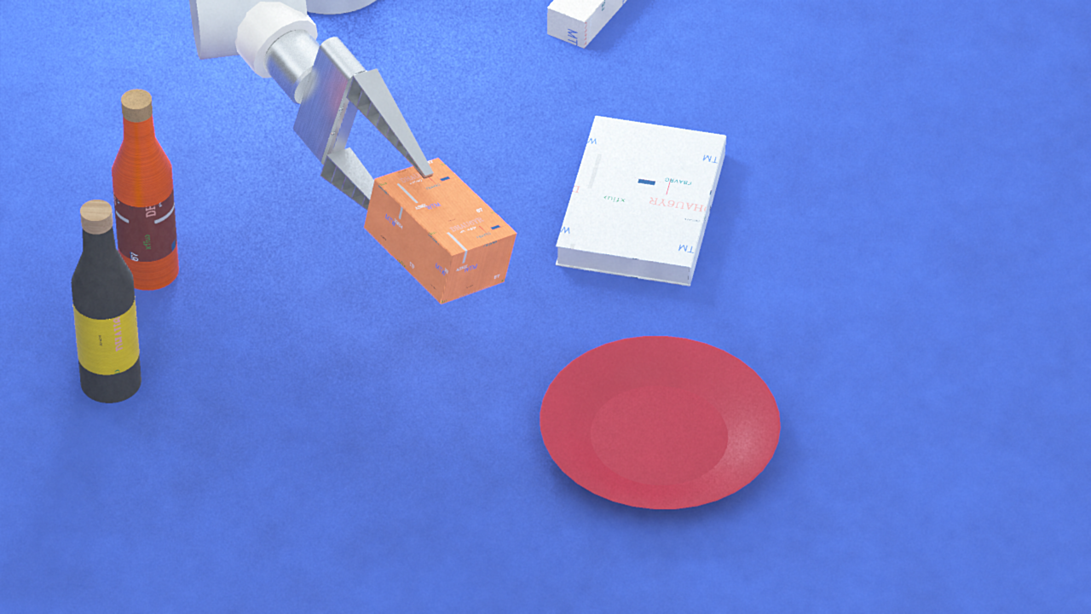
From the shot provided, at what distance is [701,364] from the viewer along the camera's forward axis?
3.949 metres

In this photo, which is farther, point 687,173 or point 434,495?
point 687,173

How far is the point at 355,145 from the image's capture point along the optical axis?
419.5 centimetres

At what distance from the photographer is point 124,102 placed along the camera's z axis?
3.890 meters

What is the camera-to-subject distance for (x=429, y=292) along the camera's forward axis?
12.627 ft

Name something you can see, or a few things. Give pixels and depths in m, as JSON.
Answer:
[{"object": "book", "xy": [641, 200], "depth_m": 4.101}, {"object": "plate", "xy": [660, 422], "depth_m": 3.908}]

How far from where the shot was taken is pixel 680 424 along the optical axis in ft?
12.816

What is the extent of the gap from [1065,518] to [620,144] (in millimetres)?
651

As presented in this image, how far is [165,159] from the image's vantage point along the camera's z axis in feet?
12.956

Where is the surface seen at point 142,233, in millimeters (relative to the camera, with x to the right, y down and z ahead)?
(-401, -73, 3979)

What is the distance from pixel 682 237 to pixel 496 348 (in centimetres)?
23.3

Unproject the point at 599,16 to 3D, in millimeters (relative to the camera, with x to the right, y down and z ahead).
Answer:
(58, -313, 4316)

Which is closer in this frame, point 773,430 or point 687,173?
point 773,430

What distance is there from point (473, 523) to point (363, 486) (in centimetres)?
11.6

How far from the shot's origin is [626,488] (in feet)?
12.588

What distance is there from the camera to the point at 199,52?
4011mm

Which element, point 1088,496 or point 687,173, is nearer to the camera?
point 1088,496

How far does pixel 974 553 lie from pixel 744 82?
70.2 cm
